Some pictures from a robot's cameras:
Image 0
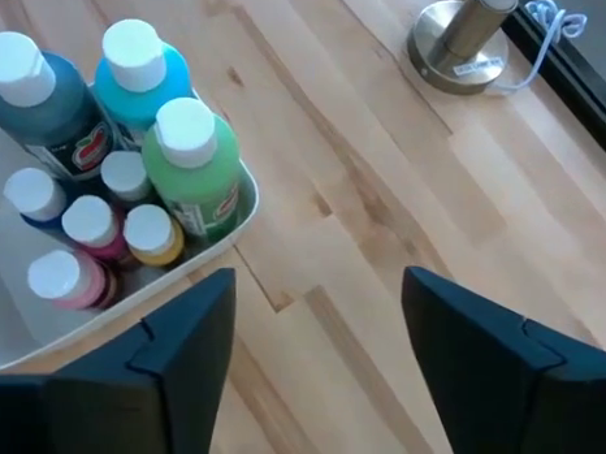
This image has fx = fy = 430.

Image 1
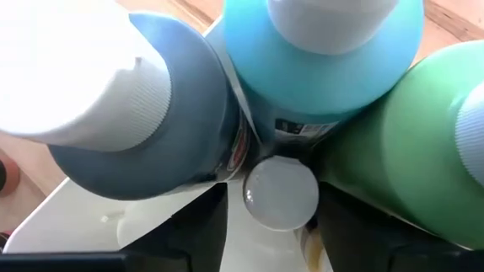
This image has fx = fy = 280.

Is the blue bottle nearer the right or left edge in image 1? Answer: Right
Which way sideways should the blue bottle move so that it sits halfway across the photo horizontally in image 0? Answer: Right
